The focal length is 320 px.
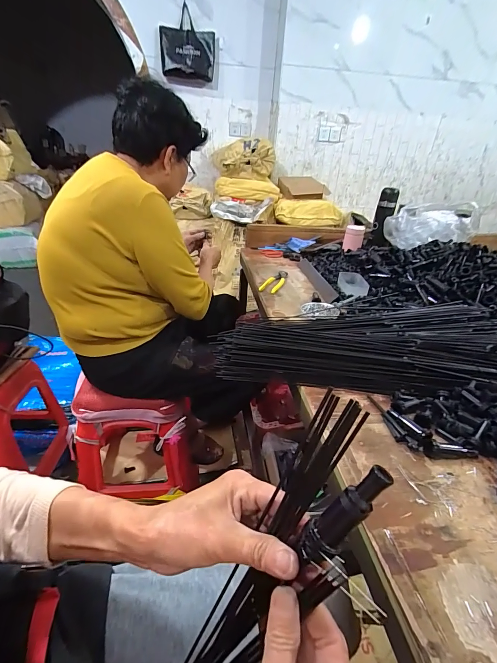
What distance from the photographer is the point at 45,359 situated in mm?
1654

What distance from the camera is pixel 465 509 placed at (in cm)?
36.5

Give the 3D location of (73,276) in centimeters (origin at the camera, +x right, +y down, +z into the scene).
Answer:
(-38.3, -12.0, 70.2)

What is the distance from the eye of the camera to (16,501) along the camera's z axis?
291 mm

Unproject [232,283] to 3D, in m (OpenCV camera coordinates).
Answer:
(-0.110, -0.317, 2.130)

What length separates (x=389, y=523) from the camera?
34.7 centimetres

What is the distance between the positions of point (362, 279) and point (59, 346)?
1601 millimetres

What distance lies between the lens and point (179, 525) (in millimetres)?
231

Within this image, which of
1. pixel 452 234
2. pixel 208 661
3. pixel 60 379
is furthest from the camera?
pixel 60 379

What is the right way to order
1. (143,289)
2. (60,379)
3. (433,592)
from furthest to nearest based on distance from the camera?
(60,379), (143,289), (433,592)

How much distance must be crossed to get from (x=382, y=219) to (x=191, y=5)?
81.54 inches

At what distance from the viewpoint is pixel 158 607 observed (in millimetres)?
325

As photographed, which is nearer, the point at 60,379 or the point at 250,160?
the point at 60,379

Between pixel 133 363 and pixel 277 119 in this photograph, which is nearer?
pixel 133 363

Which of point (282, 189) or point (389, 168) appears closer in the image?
point (282, 189)

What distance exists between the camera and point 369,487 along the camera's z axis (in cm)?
19.2

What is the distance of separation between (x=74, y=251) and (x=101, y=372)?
291 millimetres

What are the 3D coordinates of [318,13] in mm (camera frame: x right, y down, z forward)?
(403, -1831, 1929)

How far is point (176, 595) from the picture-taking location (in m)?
0.331

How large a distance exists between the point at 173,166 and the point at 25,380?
0.767 meters

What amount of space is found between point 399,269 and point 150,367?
73.4 cm

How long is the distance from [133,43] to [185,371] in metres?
2.427

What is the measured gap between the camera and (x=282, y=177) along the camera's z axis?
2368 mm
